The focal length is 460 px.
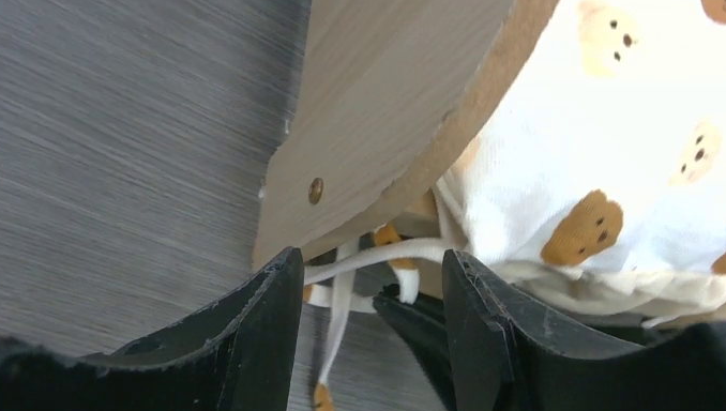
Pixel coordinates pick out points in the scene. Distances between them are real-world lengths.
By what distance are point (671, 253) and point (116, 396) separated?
262 millimetres

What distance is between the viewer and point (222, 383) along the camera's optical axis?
0.071 metres

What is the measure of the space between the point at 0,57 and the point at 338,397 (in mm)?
264

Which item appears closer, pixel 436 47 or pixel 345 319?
pixel 436 47

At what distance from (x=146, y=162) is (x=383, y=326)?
0.178 meters

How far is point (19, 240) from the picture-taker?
232 mm

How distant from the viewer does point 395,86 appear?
6.17 inches

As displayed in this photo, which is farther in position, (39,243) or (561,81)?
(39,243)

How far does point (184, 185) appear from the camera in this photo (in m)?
0.276

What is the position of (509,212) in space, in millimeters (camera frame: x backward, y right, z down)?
(-178, 57, 3)

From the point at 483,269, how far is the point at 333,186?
0.083 m

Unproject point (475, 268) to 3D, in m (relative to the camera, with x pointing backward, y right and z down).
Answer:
(-0.124, 0.031, 0.017)

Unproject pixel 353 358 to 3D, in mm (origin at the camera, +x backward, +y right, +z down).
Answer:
(-295, -5, 97)

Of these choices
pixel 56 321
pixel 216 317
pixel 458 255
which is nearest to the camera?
pixel 216 317

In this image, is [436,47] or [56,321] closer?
[436,47]

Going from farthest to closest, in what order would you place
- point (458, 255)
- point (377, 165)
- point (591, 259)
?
1. point (591, 259)
2. point (377, 165)
3. point (458, 255)

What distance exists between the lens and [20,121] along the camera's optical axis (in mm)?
246

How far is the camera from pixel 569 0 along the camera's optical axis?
0.182m

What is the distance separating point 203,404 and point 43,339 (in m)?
0.211

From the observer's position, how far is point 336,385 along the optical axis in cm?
28.5

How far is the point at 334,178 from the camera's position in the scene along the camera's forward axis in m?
0.190

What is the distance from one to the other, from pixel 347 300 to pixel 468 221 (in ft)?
0.420

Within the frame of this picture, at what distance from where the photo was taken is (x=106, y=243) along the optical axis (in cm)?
24.9
